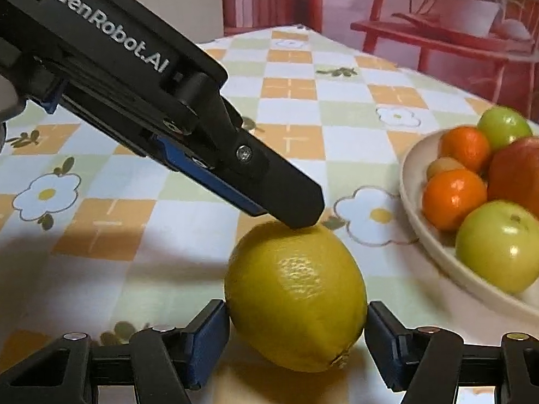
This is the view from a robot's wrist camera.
the lemon at (295, 298) real width: 4.5 centimetres
the lemon at (295, 298) depth (from camera): 11.6 centimetres
